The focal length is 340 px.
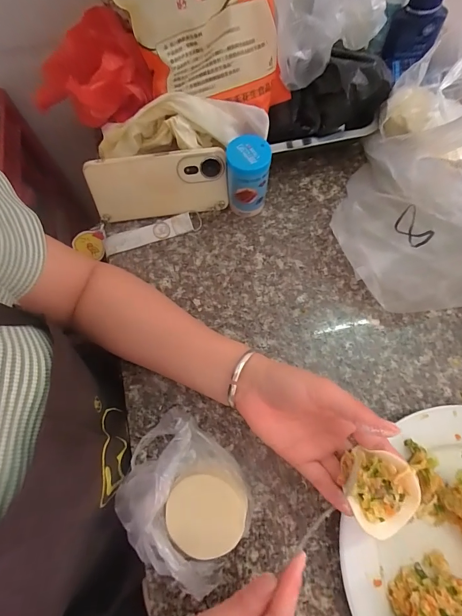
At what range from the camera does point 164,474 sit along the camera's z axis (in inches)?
11.40

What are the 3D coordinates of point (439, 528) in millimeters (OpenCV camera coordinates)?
(189, 200, 310)

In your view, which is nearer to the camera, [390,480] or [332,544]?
[390,480]

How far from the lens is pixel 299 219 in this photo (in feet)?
1.439

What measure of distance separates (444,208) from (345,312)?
144 mm

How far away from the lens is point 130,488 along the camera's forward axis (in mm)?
291

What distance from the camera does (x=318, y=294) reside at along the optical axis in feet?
1.322

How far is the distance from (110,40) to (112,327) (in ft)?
1.061

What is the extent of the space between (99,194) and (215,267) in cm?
16.6

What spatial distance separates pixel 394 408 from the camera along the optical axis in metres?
0.358

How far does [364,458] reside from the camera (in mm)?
278

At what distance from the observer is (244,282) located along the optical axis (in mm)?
409

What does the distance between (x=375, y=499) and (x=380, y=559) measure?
0.271 feet

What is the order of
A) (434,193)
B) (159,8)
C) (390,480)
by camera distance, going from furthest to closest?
(159,8) > (434,193) > (390,480)

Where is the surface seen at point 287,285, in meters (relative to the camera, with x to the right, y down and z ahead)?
(0.069, -0.028, 0.407)

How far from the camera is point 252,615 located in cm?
22.9

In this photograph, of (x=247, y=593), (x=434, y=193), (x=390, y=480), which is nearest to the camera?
(x=247, y=593)

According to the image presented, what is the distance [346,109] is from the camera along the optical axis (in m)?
0.400

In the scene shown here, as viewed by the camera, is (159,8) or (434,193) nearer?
(434,193)

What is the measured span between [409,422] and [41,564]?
32.2 centimetres

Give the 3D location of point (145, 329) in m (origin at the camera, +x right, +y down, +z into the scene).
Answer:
(-0.078, 0.020, 0.311)

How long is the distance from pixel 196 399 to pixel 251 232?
21.7cm
